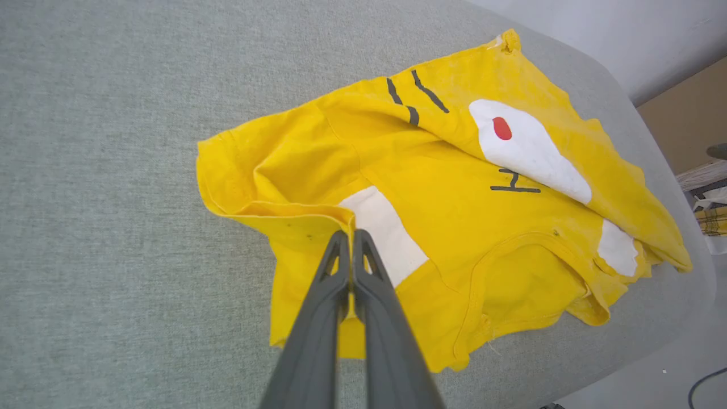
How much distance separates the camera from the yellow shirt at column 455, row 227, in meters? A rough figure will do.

0.20

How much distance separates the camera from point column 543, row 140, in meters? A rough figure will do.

0.25

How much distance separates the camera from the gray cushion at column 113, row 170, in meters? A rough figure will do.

0.14

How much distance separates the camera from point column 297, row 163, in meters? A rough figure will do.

0.16

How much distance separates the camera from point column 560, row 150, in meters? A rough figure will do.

0.25

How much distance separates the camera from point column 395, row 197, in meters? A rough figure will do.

0.19

